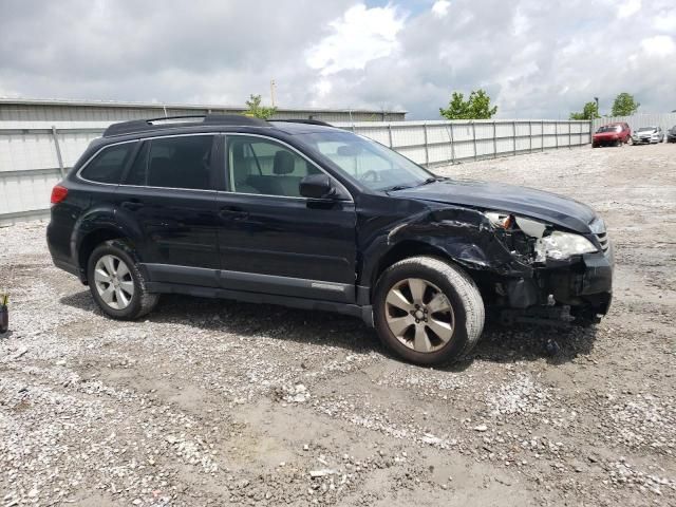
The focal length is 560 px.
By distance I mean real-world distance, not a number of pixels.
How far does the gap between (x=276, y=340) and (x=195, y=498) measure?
6.48 ft

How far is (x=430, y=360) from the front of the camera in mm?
3854

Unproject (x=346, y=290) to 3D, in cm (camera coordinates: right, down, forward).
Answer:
(7, 28, 414)

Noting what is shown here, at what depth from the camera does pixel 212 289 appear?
475 centimetres

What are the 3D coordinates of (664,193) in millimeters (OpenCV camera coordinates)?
(7534, -1375, 12828)

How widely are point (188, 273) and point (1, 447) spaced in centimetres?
203

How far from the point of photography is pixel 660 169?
19.0m

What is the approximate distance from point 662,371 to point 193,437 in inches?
119

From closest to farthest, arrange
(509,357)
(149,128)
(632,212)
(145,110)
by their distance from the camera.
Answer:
(509,357) < (149,128) < (632,212) < (145,110)

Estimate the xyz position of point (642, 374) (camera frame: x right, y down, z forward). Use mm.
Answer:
(2007, 797, 3666)

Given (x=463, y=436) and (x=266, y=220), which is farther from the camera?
(x=266, y=220)

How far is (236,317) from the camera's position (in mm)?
5191

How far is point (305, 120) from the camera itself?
16.9 feet

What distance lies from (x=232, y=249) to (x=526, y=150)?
110 ft

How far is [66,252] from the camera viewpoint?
5422 millimetres

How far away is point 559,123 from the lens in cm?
4019

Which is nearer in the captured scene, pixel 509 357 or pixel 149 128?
pixel 509 357

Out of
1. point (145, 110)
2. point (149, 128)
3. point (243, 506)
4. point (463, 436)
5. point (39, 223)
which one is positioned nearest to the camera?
point (243, 506)

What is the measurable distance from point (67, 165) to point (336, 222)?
11.4 metres

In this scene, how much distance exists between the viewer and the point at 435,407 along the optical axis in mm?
3391

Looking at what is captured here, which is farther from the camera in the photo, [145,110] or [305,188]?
[145,110]

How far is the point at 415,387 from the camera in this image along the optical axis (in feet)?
12.0

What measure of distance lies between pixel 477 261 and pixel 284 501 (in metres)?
1.96
